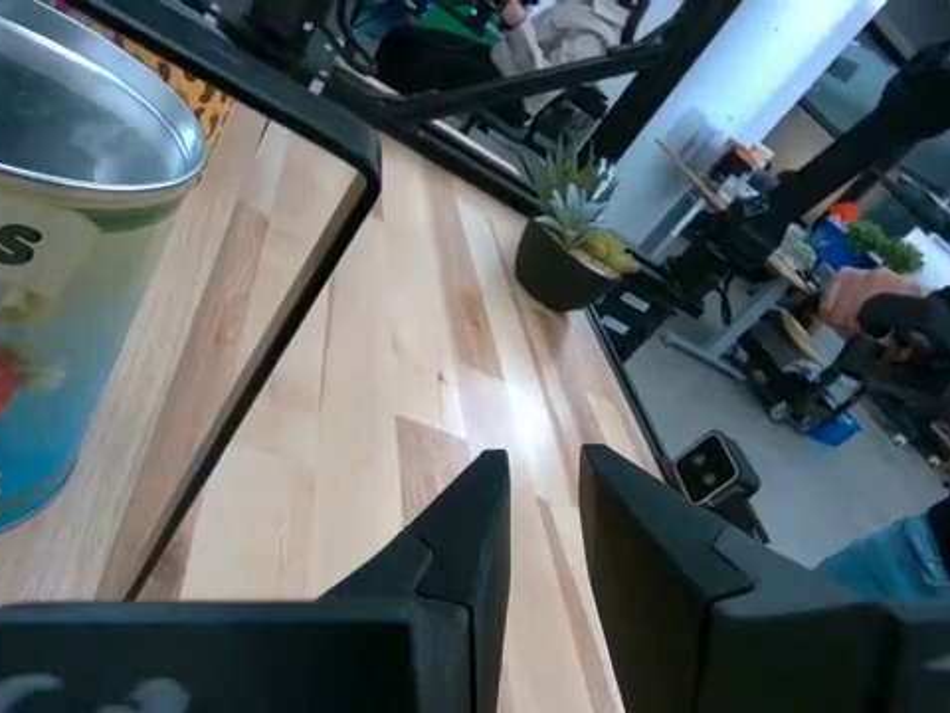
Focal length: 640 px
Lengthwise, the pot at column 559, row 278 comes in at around 8.6 cm.
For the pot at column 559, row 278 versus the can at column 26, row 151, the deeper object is the pot.
